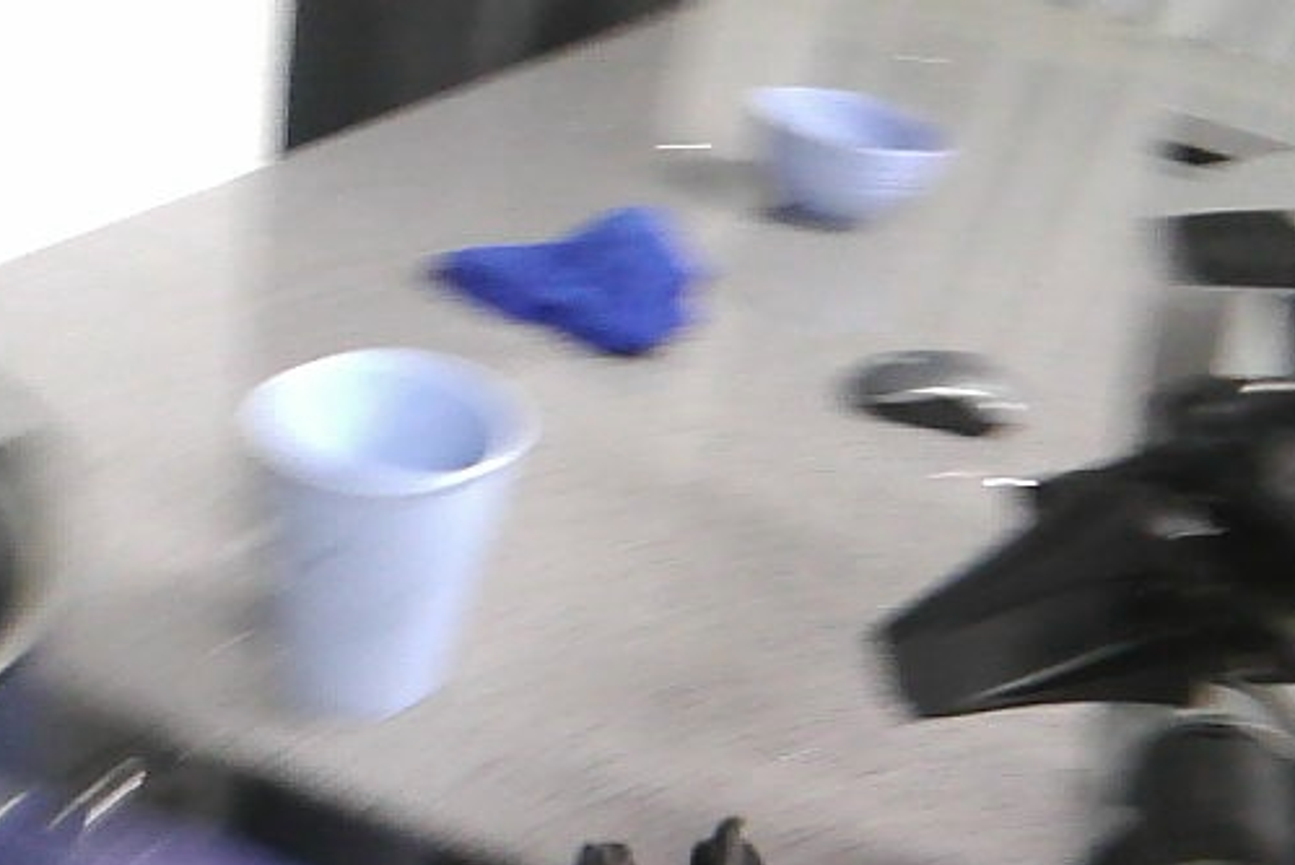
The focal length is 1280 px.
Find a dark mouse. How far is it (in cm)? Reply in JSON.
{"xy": [956, 390], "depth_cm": 74.3}
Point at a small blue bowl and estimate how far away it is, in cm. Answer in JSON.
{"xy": [844, 154], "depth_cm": 95.0}
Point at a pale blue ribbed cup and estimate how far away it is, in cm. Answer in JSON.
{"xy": [390, 453], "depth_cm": 44.9}
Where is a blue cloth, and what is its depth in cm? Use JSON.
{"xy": [608, 284], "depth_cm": 76.1}
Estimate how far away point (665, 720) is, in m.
0.49
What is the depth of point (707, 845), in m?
0.11
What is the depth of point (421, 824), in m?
0.42
